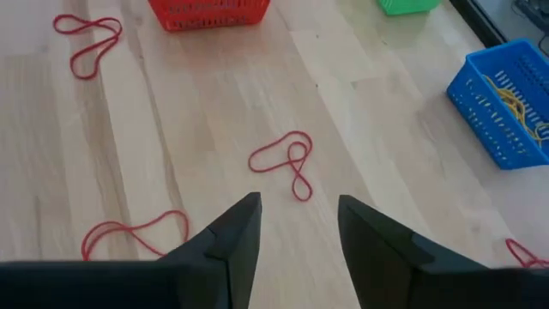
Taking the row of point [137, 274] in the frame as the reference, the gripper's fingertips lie above it.
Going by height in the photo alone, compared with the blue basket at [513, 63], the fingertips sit lower.
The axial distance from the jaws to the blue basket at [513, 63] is 29.7 cm.
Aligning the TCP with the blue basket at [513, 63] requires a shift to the right.
